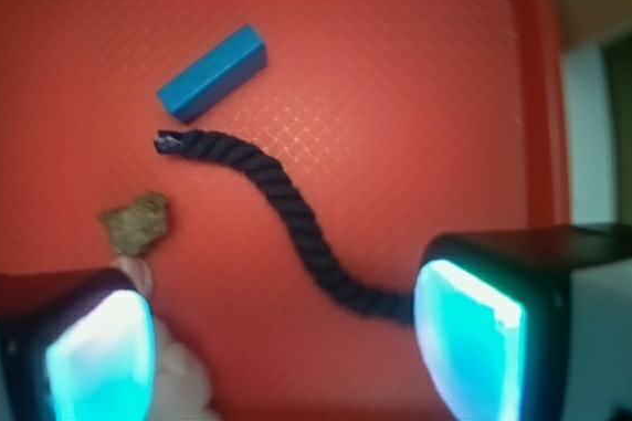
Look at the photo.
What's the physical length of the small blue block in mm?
Roughly 61 millimetres
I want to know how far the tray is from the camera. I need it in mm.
Roughly 213 millimetres
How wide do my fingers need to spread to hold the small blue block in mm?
Roughly 25 millimetres
